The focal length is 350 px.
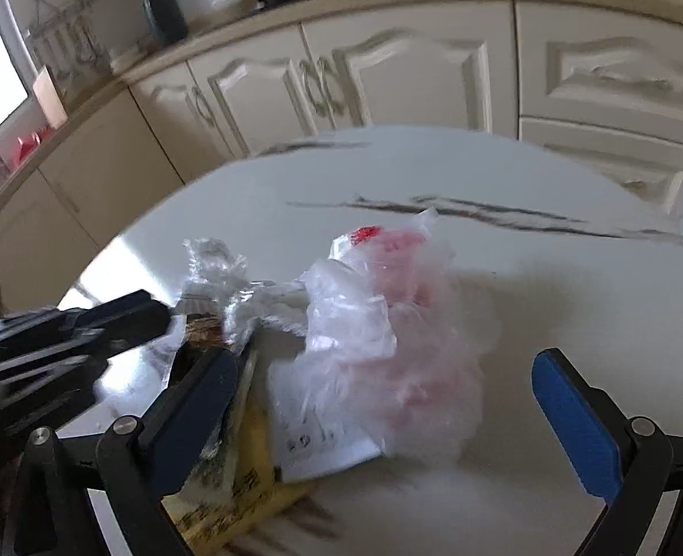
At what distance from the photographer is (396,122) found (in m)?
0.663

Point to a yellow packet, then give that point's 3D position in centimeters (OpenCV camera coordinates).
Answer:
(249, 499), at (-4.3, 9.8, 13.1)

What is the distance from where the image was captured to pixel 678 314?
4.51 inches

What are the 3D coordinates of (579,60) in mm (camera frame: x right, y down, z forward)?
(362, -334, 378)

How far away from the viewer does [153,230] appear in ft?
0.990

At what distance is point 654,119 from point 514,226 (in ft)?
1.674

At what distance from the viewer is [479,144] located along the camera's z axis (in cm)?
23.3

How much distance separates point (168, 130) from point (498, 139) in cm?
117.7

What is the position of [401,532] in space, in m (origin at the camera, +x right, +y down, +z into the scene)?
(0.020, 0.102, 0.112)

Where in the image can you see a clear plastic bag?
(386, 339)

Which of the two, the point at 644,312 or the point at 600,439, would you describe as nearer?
the point at 600,439

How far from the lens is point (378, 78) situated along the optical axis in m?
0.592

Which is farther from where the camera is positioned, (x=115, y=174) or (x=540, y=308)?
(x=115, y=174)

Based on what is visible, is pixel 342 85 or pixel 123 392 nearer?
pixel 123 392

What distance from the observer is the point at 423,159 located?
9.49 inches

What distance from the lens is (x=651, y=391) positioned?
0.104m

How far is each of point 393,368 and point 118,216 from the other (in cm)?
129.9

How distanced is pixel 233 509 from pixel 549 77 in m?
0.646

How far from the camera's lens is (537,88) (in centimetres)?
45.8
